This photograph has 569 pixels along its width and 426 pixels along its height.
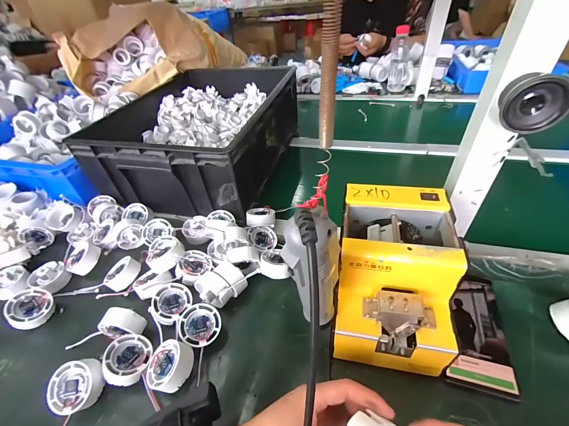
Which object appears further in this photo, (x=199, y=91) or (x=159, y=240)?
(x=199, y=91)

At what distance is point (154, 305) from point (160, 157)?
9.41 inches

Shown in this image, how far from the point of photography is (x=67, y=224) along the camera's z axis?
54.3 centimetres

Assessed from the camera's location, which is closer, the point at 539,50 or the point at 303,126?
the point at 539,50

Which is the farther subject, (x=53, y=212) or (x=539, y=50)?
(x=53, y=212)

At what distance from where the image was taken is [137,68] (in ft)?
2.89

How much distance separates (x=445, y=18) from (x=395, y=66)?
19.6 centimetres

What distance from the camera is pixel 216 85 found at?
83.4cm

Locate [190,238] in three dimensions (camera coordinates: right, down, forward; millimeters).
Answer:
(-175, 47, 520)

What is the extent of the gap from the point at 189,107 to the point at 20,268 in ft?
1.63

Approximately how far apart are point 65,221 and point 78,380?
36.0 cm

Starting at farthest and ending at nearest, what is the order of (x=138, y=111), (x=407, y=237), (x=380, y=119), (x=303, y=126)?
(x=303, y=126)
(x=380, y=119)
(x=138, y=111)
(x=407, y=237)

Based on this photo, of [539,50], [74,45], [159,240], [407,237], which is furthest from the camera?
[74,45]

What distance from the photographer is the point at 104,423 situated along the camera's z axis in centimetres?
32.4

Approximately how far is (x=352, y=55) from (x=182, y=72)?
830mm

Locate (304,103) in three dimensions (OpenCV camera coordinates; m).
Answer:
(0.083, -0.456, 1.156)

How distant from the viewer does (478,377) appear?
31.6 cm

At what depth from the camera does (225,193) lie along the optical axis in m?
0.51

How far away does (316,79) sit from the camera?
3.376 ft

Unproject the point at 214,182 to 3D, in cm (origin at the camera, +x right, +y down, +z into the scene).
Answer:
(-12.5, -5.4, 49.5)

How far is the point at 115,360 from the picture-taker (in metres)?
0.34

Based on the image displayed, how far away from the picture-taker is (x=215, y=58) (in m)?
0.95

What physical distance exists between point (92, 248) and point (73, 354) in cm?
17.3
